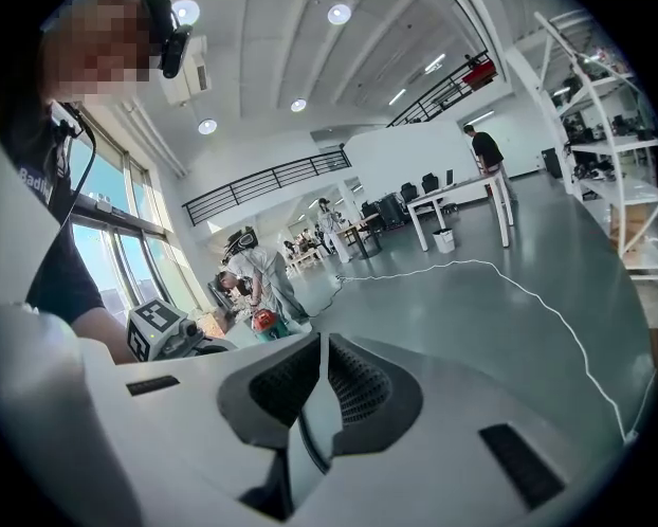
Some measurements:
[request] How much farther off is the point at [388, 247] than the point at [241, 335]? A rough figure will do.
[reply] 3 feet
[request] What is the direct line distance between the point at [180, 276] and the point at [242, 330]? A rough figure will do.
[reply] 7 feet
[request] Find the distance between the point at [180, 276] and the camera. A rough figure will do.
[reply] 10 feet
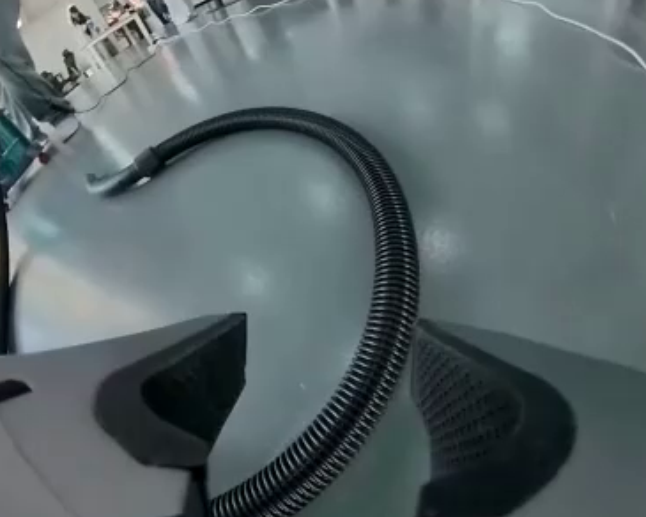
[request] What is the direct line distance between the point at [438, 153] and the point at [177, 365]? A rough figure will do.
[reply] 1 foot
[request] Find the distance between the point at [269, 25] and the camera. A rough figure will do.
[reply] 3 feet
